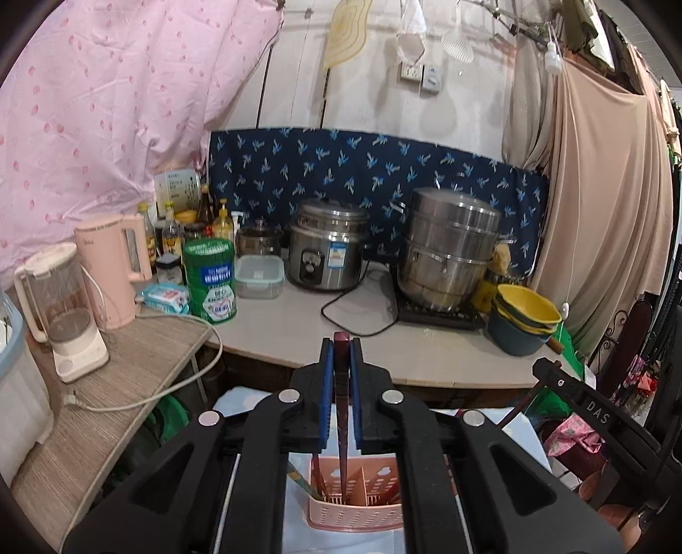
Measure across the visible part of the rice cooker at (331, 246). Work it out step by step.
True size ≈ 22.4 cm
Endpoints: (289, 241), (362, 251)
Size in the image = √((362 − 289)² + (251 − 241)²) = 74 px
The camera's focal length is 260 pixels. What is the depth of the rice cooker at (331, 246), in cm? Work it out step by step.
Distance = focal length × true size / size in the image = 260 × 22.4 / 74 = 78.7 cm
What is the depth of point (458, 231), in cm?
60.2
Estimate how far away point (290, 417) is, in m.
0.072
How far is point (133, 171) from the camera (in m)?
0.574
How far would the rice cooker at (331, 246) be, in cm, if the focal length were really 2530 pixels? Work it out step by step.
Distance = focal length × true size / size in the image = 2530 × 22.4 / 74 = 765.8 cm
